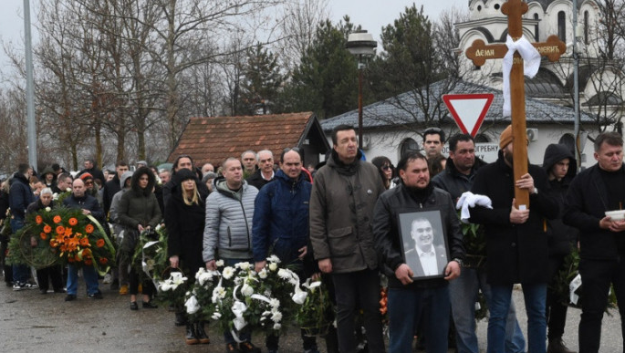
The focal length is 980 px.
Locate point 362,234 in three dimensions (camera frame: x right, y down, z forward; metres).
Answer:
(0.39, 0.46, 7.61)

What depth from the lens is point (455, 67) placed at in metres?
42.7

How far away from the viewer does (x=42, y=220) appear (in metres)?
14.2

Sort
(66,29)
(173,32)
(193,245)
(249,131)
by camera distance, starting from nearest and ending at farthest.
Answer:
1. (193,245)
2. (249,131)
3. (173,32)
4. (66,29)

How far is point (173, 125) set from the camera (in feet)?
103

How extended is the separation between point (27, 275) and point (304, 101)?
47.9m

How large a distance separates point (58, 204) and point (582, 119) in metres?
41.6

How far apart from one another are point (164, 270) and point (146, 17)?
76.4ft

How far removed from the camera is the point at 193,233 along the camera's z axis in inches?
403

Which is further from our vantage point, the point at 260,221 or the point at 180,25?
the point at 180,25

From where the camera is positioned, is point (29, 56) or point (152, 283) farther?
point (29, 56)

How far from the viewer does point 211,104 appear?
226 feet

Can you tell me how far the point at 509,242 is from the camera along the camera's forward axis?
7.36 meters

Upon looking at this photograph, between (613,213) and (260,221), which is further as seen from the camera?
(260,221)

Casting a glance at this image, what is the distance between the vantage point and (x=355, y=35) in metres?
19.9

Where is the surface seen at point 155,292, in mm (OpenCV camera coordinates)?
(-2132, 1574, 13183)

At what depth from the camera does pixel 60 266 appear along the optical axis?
15155mm

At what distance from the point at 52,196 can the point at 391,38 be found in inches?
1966

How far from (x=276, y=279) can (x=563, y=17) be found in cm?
6918

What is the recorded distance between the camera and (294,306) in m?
8.49

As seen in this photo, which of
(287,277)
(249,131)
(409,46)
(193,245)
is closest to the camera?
(287,277)

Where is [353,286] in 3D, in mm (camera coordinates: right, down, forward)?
(326, 877, 7757)

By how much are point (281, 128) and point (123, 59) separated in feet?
51.6
